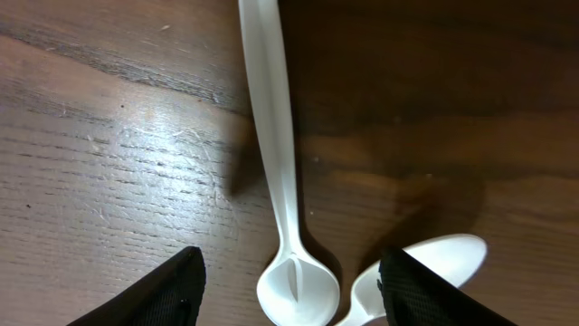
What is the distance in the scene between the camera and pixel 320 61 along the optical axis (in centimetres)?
8.9

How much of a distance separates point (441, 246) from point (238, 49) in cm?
9.8

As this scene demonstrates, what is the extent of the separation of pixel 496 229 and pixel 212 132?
122mm

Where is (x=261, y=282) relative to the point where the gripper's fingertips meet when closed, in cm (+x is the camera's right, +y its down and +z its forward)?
(-1.1, 1.9, 3.6)

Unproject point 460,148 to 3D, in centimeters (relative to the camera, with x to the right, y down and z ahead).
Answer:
(6.2, -0.5, 10.4)

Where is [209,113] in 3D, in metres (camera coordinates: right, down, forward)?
(-0.025, -0.016, 0.096)

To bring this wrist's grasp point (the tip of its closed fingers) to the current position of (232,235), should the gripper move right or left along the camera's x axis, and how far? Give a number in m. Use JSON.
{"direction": "left", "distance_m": 0.022}

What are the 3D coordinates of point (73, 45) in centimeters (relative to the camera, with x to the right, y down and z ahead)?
(-6.3, -3.4, 8.5)

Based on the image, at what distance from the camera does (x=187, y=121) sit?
0.10 m

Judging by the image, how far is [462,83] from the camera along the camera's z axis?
9.3 centimetres

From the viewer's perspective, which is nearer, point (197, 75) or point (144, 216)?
point (197, 75)

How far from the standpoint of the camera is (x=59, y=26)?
0.272ft

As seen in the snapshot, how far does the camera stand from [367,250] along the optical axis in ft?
0.41

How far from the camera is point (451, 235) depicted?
107mm

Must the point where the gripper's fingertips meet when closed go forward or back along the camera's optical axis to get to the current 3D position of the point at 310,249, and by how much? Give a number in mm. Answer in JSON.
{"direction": "forward", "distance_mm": 31}

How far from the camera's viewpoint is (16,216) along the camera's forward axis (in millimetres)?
115

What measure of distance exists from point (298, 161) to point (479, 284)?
0.366 feet

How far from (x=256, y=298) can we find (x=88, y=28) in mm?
126

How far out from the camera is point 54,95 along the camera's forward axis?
3.63 inches

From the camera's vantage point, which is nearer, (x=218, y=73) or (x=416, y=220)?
(x=218, y=73)

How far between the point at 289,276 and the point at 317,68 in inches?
3.45

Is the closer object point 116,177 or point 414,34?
point 414,34

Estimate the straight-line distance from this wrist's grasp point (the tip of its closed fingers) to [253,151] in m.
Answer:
0.04

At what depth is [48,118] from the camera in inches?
3.77

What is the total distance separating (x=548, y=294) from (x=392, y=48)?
15.0 centimetres
